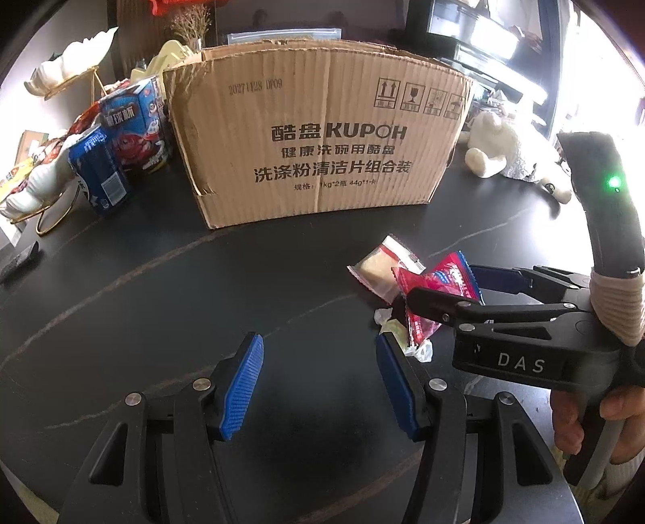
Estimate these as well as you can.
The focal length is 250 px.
Seen from the camera, pixel (x=406, y=168) lies at a depth of 20.0 centimeters.
Seen from the camera, pixel (x=381, y=305) lies at a depth of 18.1 centimeters.
Seen from the camera, pixel (x=349, y=148) lies at a depth of 17.4 centimeters.
Seen from the camera, pixel (x=409, y=381) lies at a depth of 7.8 centimeters.
Seen from the camera, pixel (x=275, y=401) lies at a depth of 14.0 centimeters.
Seen from the camera, pixel (x=287, y=400) lies at a depth of 14.0 centimeters.
